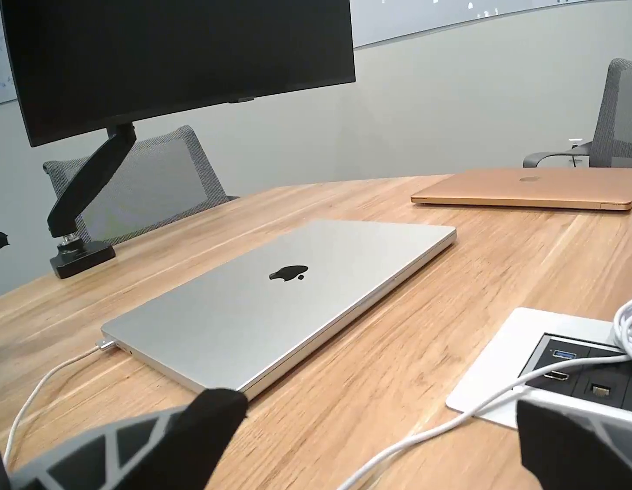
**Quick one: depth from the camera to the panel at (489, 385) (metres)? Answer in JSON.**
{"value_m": 0.226}

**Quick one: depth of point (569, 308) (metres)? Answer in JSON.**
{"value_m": 0.281}

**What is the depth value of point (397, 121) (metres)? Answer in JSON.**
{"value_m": 2.696}

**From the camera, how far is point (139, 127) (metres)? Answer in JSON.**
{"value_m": 2.014}

